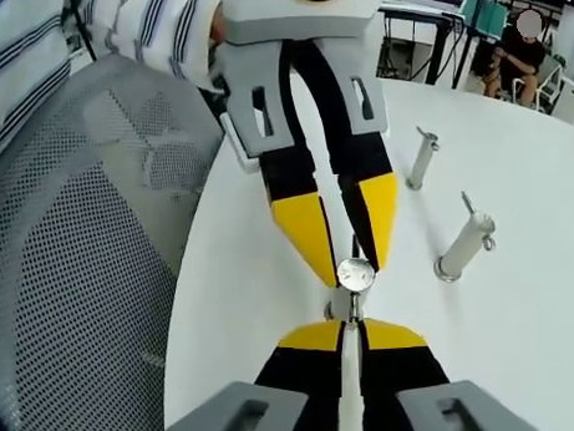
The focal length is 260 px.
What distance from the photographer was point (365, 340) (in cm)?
9.1

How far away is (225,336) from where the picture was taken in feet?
0.551

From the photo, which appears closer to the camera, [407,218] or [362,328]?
[362,328]

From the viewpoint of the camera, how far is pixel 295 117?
0.406ft

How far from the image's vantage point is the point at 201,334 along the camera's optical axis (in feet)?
0.555

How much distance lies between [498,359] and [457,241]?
104 millimetres

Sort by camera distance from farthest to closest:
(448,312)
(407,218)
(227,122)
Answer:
(407,218), (448,312), (227,122)

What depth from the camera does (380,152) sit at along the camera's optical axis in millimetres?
120

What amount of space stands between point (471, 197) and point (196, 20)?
30.8 centimetres

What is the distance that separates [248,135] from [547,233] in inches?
13.03

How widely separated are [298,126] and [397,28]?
1.968 m

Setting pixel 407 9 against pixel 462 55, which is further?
pixel 462 55

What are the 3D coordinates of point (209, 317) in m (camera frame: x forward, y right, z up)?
(0.178, -0.059, -0.073)

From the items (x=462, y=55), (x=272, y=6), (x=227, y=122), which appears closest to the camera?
(x=272, y=6)

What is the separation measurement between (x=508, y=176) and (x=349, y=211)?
302 millimetres

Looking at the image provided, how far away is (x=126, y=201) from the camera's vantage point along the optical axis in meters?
0.222

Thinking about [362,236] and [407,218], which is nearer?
[362,236]

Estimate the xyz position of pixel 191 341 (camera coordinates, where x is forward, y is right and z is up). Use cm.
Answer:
(16.5, -7.2, -8.9)

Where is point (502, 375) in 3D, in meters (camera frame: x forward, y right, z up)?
(0.118, 0.150, -0.125)

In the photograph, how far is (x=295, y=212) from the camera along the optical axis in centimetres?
11.4

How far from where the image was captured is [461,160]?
0.285 m

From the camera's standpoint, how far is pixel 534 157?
293 millimetres

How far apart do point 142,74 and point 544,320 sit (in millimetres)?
469
